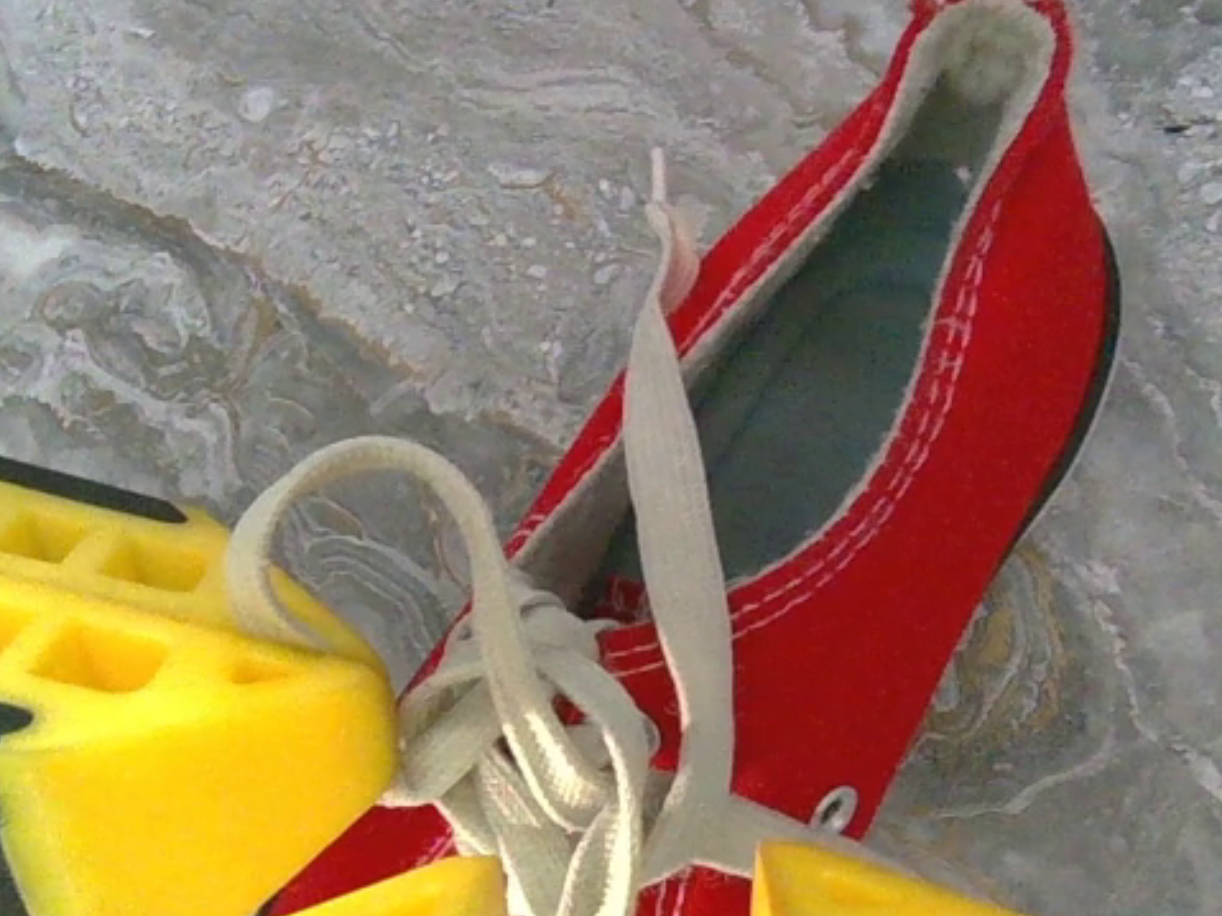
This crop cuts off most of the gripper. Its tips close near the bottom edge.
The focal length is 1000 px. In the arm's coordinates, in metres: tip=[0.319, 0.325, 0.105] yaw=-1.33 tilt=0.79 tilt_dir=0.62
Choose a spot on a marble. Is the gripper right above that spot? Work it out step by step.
Marble: at (187, 195)
Where the gripper would land: (698, 882)
Gap right in the picture: about -0.145 m
Gap up in the picture: about 0.161 m
Picture right, in the arm's axes = (cos(yaw), sin(yaw)) = (cos(-1.33), sin(-1.33)) = (0.238, -0.971)
Picture up, in the arm's axes = (-sin(yaw), cos(yaw)) = (0.971, 0.238)
Move = gap right * picture right + gap up * picture up = -0.145 * (0.238, -0.971) + 0.161 * (0.971, 0.238) = (0.122, 0.179) m
Target = tip + move = (0.319, 0.325) + (0.122, 0.179) = (0.441, 0.504) m
Length of the move = sqrt(0.122^2 + 0.179^2) = 0.217 m
Lined up (within 0.02 m)? 0.217 >= 0.02, so no
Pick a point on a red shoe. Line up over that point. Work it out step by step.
Red shoe: at (896, 335)
Where the gripper would land: (698, 882)
Gap right in the picture: about 0.028 m
Gap up in the picture: about 0.064 m
Picture right, in the arm's axes = (cos(yaw), sin(yaw)) = (cos(-1.33), sin(-1.33)) = (0.238, -0.971)
Picture up, in the arm's axes = (-sin(yaw), cos(yaw)) = (0.971, 0.238)
Move = gap right * picture right + gap up * picture up = 0.028 * (0.238, -0.971) + 0.064 * (0.971, 0.238) = (0.069, -0.012) m
Target = tip + move = (0.319, 0.325) + (0.069, -0.012) = (0.388, 0.313) m
Length of the move = sqrt(0.069^2 + (-0.012)^2) = 0.070 m
Lined up before the move (within 0.02 m)? 0.070 >= 0.02, so no
